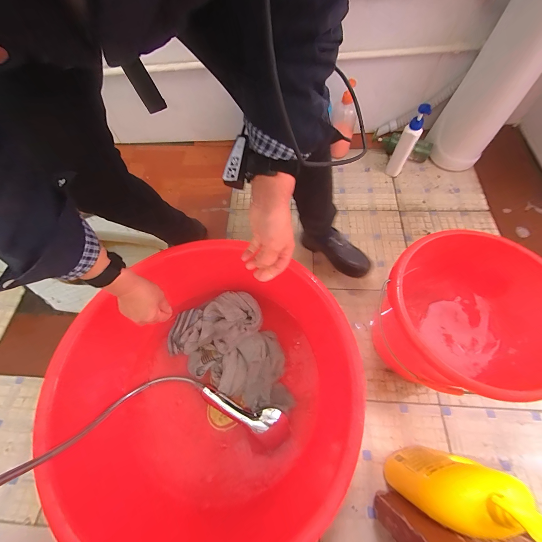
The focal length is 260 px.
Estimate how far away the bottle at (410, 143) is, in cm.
79.8
